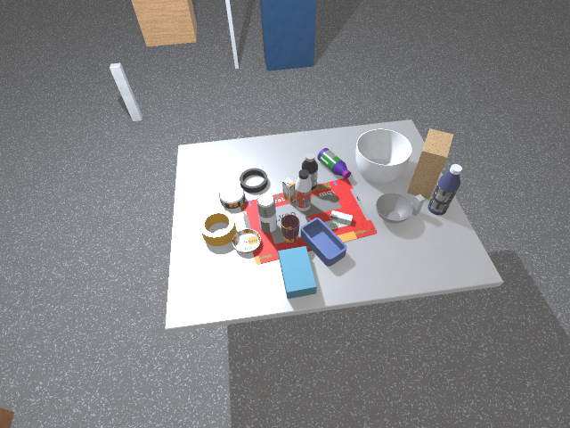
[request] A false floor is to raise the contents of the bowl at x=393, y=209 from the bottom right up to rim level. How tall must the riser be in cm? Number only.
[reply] 4.9
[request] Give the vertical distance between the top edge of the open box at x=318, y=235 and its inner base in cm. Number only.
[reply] 3.4
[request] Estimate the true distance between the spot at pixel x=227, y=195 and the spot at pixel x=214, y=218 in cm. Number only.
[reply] 9.2
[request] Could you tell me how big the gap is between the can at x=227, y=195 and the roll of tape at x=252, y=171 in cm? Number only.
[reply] 1.3
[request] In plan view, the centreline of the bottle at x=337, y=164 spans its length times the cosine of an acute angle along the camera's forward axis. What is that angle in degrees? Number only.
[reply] 33
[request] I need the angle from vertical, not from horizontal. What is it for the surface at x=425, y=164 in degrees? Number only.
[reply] 0
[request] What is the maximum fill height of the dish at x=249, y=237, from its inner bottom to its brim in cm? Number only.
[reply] 1.4
